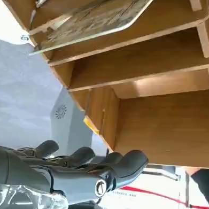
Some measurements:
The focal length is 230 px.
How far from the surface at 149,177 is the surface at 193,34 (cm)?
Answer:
538.8 centimetres
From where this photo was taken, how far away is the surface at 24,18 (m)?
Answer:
0.140 metres
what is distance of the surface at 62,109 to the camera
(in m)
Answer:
1.401 metres
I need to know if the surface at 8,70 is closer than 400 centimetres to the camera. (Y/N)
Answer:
Y
